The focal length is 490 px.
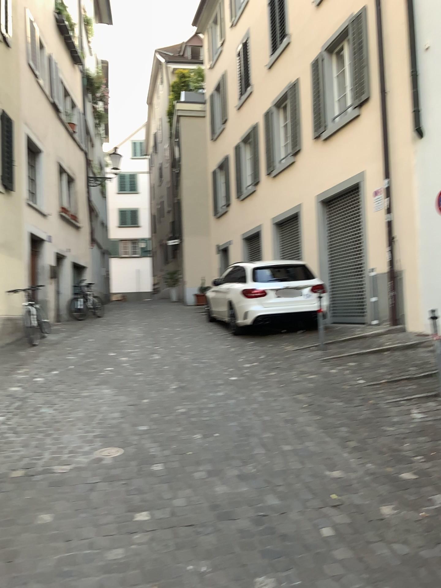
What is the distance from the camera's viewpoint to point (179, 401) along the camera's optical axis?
472 cm

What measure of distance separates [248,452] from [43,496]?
1.37 m

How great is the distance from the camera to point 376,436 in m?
3.75

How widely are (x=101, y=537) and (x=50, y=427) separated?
1.76m

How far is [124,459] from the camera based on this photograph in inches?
132

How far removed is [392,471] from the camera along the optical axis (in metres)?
3.14

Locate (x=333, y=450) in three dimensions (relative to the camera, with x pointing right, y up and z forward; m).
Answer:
(0.79, -1.12, 3.49)

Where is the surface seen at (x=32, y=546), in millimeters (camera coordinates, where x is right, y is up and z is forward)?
(-908, -1221, 2361)

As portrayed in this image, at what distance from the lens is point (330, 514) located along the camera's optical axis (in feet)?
8.56

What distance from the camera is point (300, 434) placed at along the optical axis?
12.5 ft

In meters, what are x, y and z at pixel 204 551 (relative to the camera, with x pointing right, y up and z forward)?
(-0.08, -1.21, 2.30)

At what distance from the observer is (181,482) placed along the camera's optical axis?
301cm

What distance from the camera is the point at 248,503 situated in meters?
2.74

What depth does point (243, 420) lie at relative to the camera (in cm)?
418
